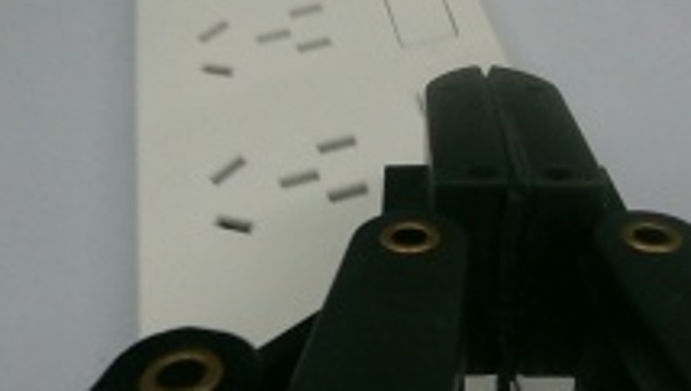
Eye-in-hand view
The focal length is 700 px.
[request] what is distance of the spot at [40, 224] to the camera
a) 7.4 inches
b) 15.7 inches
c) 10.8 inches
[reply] a
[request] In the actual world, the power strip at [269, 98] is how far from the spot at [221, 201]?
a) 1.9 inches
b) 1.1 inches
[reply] b
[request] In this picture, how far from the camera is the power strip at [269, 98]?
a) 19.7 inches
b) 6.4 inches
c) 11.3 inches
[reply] b
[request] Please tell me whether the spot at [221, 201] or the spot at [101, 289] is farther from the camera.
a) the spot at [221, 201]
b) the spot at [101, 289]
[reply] b
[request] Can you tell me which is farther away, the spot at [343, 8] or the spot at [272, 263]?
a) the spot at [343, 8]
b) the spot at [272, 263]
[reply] a
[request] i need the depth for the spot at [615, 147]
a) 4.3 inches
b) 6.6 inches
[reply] b
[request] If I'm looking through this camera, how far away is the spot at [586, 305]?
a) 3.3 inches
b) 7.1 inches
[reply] a
